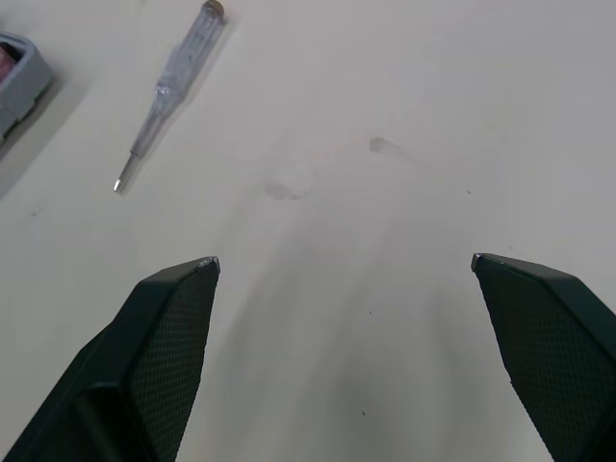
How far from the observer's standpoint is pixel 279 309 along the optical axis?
160 millimetres

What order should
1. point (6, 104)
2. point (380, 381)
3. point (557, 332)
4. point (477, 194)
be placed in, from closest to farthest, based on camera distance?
point (557, 332)
point (380, 381)
point (477, 194)
point (6, 104)

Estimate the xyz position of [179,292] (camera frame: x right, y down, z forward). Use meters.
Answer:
(-0.026, 0.012, 0.074)

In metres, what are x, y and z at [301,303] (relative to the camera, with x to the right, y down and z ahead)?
(-0.003, 0.030, 0.159)

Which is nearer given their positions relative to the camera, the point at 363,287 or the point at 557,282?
the point at 557,282

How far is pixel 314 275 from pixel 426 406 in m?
0.067

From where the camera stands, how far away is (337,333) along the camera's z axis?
15.1 cm

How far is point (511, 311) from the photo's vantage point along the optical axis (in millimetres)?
84

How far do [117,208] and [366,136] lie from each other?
0.431 ft

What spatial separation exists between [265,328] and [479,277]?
9.0 cm

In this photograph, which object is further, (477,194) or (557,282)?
(477,194)

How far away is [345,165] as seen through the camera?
0.602 ft

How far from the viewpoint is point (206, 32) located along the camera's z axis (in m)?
0.224

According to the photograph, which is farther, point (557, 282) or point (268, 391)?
point (268, 391)

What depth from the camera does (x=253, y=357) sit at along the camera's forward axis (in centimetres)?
15.2

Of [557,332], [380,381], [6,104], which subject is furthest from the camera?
[6,104]

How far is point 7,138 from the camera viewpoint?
8.38 inches

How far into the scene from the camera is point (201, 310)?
8.9cm

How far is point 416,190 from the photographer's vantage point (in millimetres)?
172

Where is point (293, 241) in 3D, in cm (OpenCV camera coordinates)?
(-0.7, 0.4, 17.2)

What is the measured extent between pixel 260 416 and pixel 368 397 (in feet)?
0.135

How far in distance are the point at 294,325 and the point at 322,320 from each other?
12mm

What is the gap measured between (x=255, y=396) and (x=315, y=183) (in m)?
0.098
